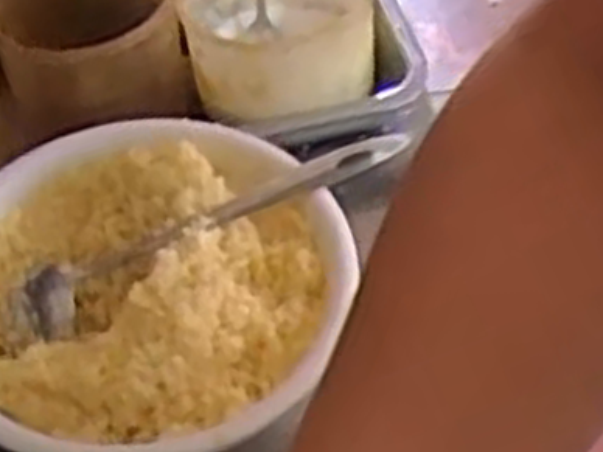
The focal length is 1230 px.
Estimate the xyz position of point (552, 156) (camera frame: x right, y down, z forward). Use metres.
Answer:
(0.077, -0.021, 0.390)

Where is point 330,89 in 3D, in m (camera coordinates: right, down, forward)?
(0.019, -0.092, 0.838)

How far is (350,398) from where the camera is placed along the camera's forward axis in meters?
0.422

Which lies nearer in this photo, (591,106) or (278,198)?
(591,106)

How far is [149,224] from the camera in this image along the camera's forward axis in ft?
2.427

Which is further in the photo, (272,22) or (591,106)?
(272,22)

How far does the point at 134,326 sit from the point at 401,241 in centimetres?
28.6

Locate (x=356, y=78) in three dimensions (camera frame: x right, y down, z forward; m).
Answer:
(0.037, -0.101, 0.855)

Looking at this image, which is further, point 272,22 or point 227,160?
point 272,22

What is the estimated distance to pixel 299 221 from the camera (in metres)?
0.726

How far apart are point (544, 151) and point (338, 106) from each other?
459 millimetres

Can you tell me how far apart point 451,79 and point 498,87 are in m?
1.873

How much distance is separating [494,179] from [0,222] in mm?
429

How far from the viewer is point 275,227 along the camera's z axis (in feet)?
2.374

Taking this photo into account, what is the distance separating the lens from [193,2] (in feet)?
2.902

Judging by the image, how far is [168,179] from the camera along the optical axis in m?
0.741

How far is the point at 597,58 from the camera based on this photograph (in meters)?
0.379

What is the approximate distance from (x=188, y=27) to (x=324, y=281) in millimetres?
219

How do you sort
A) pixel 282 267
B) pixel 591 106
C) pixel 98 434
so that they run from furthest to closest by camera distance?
pixel 282 267, pixel 98 434, pixel 591 106

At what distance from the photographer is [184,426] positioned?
64.1 centimetres

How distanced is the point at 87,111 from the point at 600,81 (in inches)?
20.07

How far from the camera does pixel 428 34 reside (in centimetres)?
228.0

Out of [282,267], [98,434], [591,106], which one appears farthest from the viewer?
[282,267]
